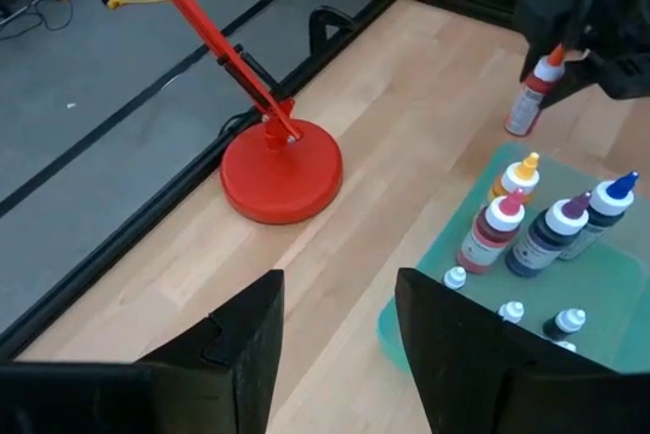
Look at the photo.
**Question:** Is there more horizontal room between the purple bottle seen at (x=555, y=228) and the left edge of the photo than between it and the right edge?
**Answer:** yes

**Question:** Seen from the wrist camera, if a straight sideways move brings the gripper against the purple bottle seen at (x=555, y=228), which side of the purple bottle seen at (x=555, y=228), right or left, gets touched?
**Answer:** left

